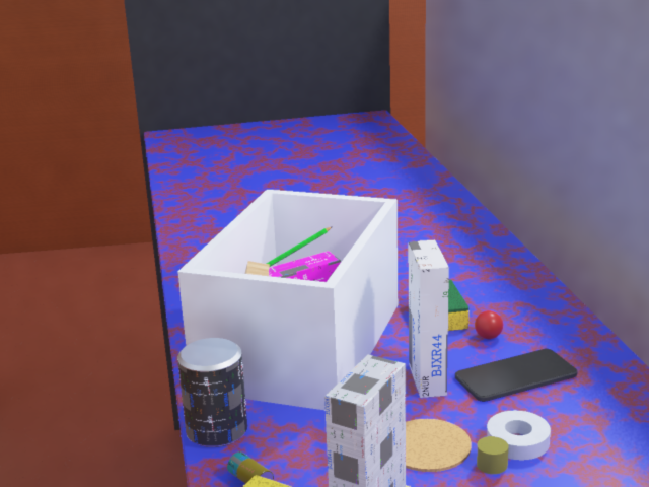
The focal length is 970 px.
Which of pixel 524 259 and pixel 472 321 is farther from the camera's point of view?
pixel 524 259

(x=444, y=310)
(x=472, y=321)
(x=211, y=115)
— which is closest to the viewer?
(x=444, y=310)

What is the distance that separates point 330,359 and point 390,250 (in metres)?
0.266

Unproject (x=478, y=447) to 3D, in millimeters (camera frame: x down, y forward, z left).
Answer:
(227, 1072, -171)

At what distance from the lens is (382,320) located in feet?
4.513

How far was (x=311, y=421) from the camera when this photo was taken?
1.181 meters

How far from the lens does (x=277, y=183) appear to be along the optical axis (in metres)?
1.986

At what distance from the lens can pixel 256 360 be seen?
1206 mm

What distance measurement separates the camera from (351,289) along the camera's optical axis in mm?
1204

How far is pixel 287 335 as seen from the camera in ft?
3.861

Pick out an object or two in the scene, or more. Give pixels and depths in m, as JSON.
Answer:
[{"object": "coaster", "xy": [435, 445], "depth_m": 1.117}, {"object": "battery", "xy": [246, 468], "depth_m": 1.060}, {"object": "cap", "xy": [492, 455], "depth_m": 1.060}]

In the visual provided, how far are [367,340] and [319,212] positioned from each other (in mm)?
223

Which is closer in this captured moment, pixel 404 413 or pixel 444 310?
pixel 404 413

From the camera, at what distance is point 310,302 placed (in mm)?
1148

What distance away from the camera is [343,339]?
1189 millimetres

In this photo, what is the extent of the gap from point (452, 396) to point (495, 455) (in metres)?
0.167

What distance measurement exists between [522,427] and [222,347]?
1.196ft

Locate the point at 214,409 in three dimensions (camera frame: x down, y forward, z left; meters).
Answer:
(0.190, 1.115, 0.126)
